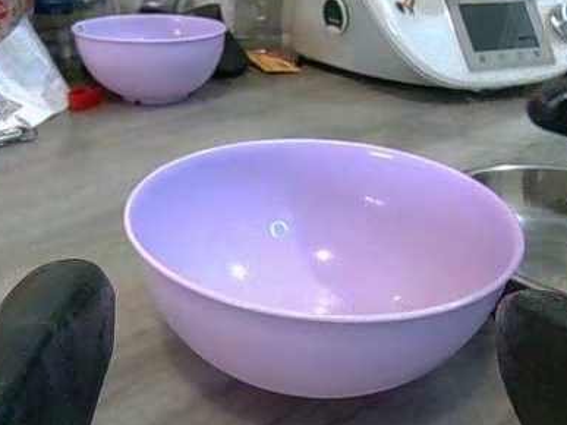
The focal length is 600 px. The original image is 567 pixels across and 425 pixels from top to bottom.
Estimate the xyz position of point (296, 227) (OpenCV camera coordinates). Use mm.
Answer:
(6, 7, 275)

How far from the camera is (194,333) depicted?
18.4 cm

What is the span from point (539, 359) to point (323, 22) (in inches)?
23.42

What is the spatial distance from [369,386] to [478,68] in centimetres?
46.7

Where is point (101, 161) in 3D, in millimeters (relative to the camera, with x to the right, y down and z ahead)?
(-129, -35, 422)

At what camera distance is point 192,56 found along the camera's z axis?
518 millimetres

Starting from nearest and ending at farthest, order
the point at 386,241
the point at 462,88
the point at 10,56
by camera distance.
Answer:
1. the point at 386,241
2. the point at 10,56
3. the point at 462,88

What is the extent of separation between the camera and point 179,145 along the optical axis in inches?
17.91

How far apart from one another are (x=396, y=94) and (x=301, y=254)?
14.92 inches

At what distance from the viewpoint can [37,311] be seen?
0.248 feet

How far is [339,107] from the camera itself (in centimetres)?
56.1

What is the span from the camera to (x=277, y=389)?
18.6 centimetres

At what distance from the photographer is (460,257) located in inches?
9.29

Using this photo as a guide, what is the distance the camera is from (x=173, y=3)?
0.644m

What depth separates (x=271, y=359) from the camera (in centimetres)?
17.4

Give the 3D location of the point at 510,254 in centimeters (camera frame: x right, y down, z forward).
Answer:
(7.5, 1.4, 19.8)

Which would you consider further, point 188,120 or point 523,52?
point 523,52

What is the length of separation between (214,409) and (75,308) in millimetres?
141

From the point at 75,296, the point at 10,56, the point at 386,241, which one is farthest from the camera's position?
the point at 10,56

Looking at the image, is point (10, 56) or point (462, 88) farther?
point (462, 88)

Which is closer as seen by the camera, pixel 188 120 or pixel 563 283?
pixel 563 283

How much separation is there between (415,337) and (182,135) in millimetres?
345

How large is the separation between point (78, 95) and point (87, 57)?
0.108 feet
